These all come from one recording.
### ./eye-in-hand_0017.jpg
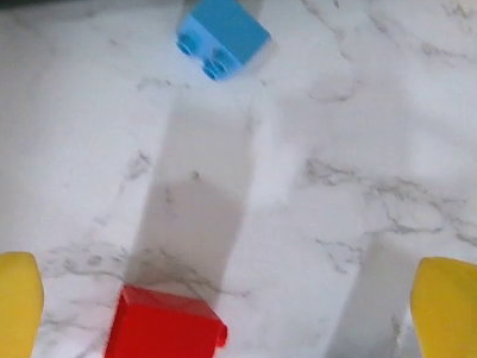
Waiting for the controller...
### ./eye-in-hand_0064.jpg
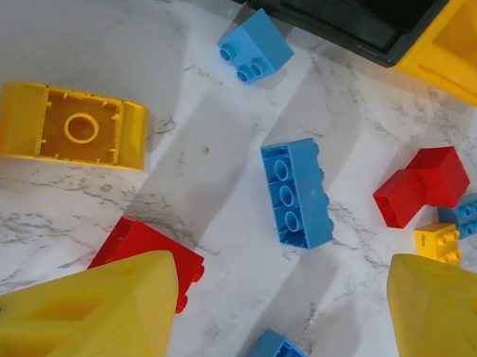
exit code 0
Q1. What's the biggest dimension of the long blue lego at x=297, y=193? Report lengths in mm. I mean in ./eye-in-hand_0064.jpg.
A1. Around 62 mm, longest side.

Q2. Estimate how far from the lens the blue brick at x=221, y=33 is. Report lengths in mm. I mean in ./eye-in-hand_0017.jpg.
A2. About 190 mm.

